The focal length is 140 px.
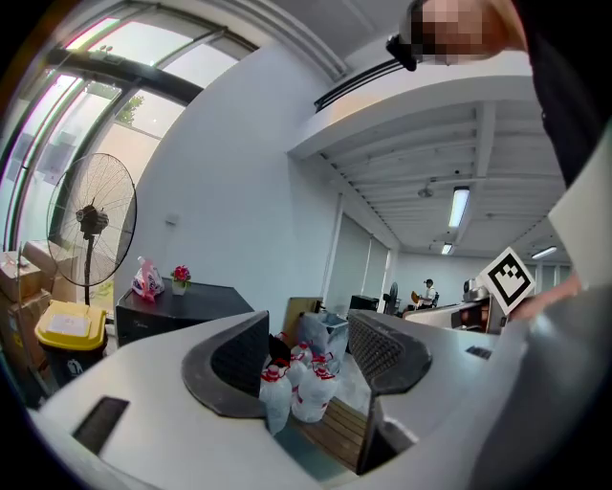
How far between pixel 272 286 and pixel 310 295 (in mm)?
663

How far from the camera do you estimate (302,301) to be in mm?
1832

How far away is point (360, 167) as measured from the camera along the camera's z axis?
6.337ft

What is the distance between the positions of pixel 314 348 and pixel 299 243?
4.242 ft

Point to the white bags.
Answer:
(297,384)

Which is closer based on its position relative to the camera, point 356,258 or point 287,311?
point 287,311

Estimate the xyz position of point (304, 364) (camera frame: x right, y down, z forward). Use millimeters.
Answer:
(-38, 977, 964)

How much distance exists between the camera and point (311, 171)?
1.894 metres

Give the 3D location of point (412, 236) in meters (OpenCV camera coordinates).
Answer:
(3.235, -0.212, 3.944)

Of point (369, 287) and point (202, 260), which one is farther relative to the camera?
point (369, 287)

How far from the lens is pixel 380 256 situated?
4366 millimetres

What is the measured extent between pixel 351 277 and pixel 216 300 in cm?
283.3

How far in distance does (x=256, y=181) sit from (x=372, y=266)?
147.19 inches

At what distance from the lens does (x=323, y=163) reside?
191.5 cm

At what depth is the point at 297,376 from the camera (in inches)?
33.86

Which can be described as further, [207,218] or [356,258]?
[356,258]

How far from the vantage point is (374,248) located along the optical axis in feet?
12.979

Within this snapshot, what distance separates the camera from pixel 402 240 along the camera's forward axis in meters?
4.611
